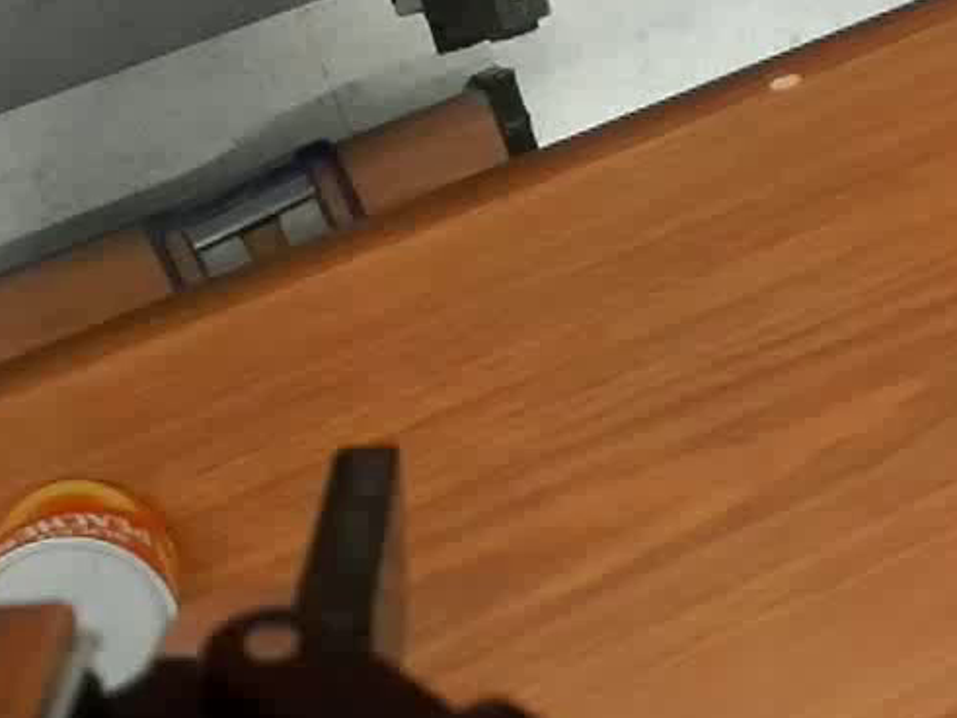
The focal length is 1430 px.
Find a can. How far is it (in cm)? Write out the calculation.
Pixel: (84, 547)
Endpoints: (2, 525), (171, 621)
Size in the image = √((171 - 2)² + (621 - 525)²) = 194 px
True size ≈ 5.8 cm
Distance from the camera = focal length × true size / size in the image = 1430 × 5.8 / 194 = 42.8 cm
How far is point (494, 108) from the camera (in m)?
1.136
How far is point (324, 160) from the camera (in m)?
1.097
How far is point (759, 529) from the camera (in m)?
0.520
